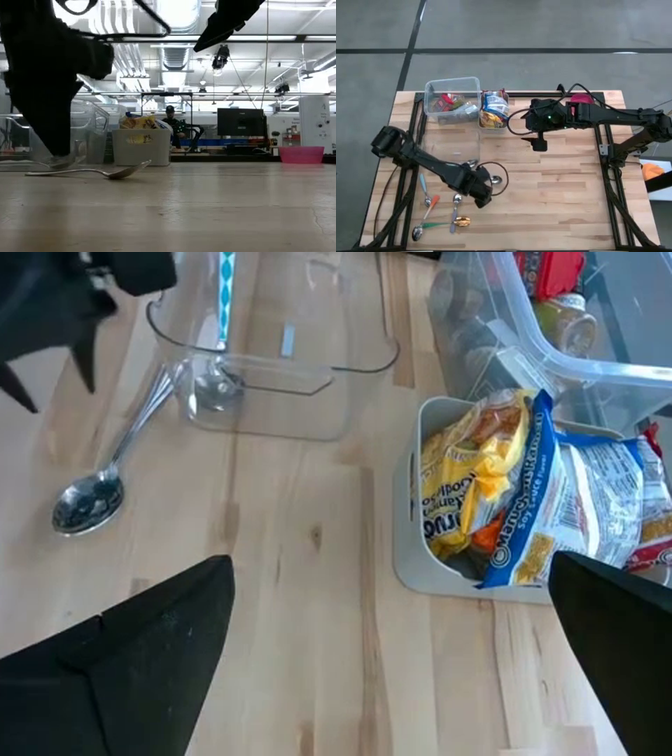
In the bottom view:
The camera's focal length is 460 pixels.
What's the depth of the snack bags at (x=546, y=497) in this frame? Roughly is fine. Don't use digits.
Twenty-eight centimetres.

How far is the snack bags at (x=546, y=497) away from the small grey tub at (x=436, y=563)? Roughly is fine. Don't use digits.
Eight centimetres.

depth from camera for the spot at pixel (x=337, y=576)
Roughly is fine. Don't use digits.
Thirty-five centimetres.

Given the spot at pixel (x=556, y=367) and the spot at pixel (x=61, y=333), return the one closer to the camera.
The spot at pixel (x=61, y=333).

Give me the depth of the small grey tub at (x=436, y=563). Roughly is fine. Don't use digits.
Thirty centimetres.

